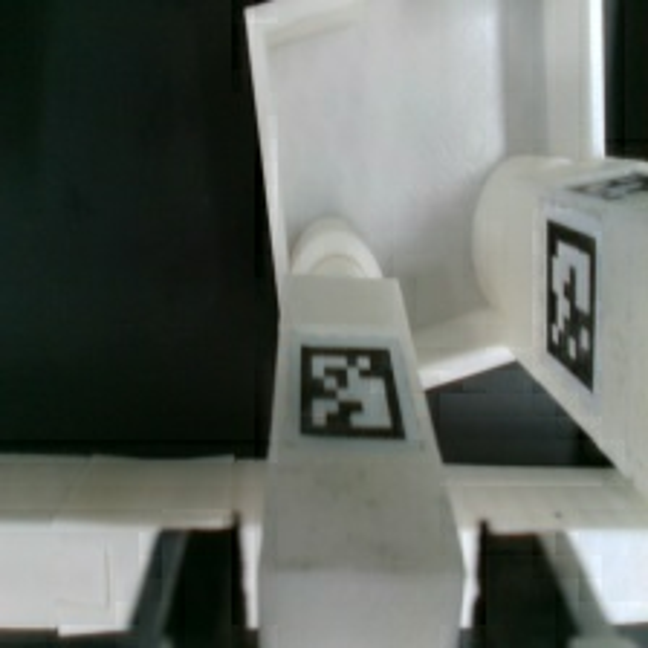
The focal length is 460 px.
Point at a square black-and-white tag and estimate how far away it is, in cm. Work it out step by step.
Position in the image: (348, 391)
Opposite edges: (302, 393), (397, 393)
Size in pixels = 397 - 302 = 95 px
Real size ~ 1.9 cm
Distance from the camera = focal length * real size / size in pixels = 460 * 1.9 / 95 = 9.2 cm
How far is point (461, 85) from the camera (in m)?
0.159
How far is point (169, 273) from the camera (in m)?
0.160
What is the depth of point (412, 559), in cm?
6.6
